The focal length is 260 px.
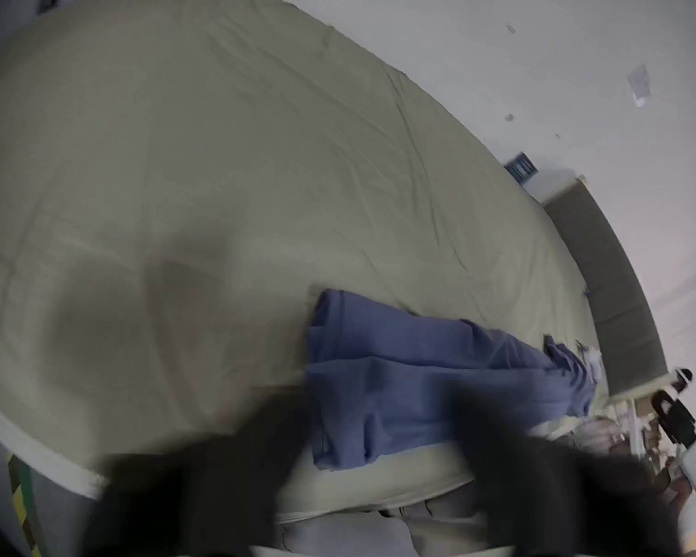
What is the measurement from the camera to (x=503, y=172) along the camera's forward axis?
902 mm

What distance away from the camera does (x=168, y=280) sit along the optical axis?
13.6 cm

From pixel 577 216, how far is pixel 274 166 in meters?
1.423

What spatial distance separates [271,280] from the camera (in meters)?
0.177

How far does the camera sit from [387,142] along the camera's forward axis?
361 millimetres

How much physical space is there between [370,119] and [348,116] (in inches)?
2.15

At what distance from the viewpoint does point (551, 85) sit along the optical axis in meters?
0.706

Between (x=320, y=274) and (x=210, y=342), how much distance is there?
0.315 feet

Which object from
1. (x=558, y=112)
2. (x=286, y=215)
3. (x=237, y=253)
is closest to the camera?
(x=237, y=253)

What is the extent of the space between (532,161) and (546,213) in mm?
300

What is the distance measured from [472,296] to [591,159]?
1576mm

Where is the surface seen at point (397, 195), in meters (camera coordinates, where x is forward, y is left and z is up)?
(0.307, -0.059, 0.102)

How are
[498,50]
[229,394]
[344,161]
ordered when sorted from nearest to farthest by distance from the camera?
1. [229,394]
2. [344,161]
3. [498,50]

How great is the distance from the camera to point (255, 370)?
0.146 m

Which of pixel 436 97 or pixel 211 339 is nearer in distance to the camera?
pixel 211 339

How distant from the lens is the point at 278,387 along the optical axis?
0.490 ft

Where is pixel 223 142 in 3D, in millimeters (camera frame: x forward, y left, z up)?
(195, 113, 117)

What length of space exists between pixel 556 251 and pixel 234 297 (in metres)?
1.244

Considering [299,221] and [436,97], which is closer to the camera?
[299,221]

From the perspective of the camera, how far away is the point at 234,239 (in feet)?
0.566

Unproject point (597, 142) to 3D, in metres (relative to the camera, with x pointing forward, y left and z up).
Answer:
(0.852, -1.364, 0.756)

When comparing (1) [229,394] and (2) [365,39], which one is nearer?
(1) [229,394]

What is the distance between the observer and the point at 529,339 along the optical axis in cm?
37.6
